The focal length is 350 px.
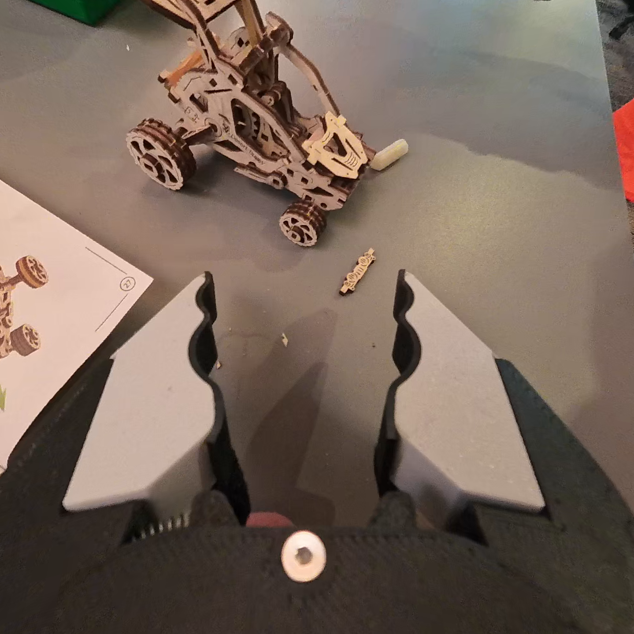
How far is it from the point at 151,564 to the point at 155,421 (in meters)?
0.029

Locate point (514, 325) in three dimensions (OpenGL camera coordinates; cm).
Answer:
(10.8, -0.4, -19.7)

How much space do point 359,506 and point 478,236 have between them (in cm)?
16.4

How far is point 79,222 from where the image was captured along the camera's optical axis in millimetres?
169

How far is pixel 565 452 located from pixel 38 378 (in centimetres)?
16.1

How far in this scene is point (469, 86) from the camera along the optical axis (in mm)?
269

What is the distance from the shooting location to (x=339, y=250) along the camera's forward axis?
0.193 m

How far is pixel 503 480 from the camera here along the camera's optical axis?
0.210 ft

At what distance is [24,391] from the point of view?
127mm

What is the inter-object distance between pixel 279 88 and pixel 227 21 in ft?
0.464

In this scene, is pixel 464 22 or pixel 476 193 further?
pixel 464 22

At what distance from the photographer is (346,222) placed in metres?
0.201

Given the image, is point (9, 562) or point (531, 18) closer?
point (9, 562)

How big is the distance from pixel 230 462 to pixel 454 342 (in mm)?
100

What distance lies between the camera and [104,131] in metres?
0.191

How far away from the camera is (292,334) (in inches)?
6.70

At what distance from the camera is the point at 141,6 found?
0.233m

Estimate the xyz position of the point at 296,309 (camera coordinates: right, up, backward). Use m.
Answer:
(-0.011, 0.004, -0.176)

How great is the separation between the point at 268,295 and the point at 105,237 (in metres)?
0.084

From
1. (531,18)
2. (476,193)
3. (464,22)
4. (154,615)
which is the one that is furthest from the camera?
(531,18)

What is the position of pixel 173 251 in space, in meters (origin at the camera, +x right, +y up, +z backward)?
(-0.072, 0.033, -0.174)

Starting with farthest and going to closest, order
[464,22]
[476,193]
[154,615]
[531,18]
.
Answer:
[531,18], [464,22], [476,193], [154,615]
